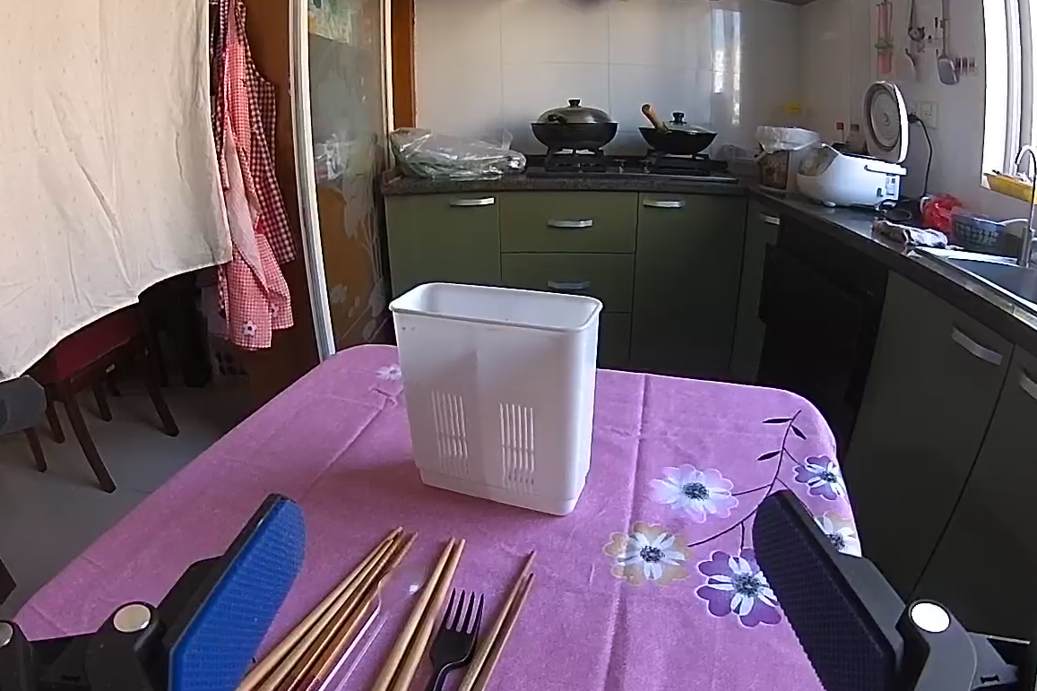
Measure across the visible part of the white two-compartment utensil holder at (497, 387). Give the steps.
Real size ≈ 16.5 cm
Edge pixels: (482, 498), (498, 286)
Apparent size = √((498 - 482)² + (498 - 286)²) = 213 px
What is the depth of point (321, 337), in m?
1.408
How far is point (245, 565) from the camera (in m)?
0.085
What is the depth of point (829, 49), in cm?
178.2
